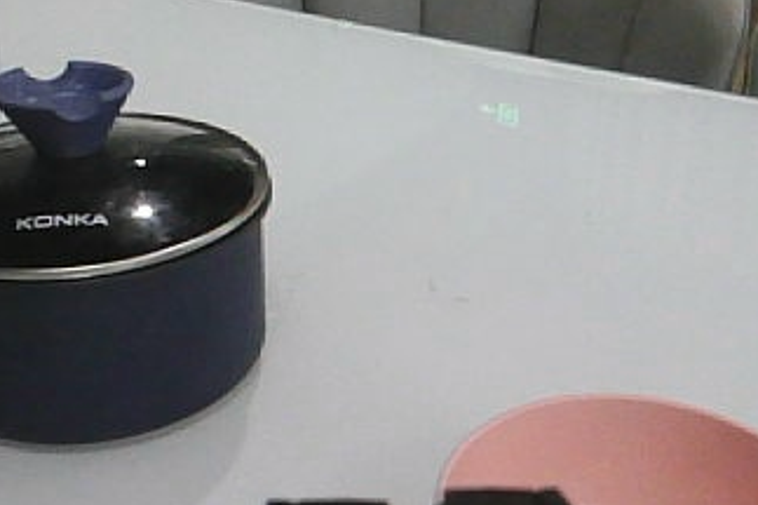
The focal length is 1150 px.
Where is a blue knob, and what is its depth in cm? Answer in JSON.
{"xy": [62, 113], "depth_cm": 48.4}
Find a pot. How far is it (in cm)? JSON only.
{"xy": [73, 243], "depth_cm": 46.5}
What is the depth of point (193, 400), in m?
0.508
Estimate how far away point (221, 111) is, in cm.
86.0
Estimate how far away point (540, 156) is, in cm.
79.4
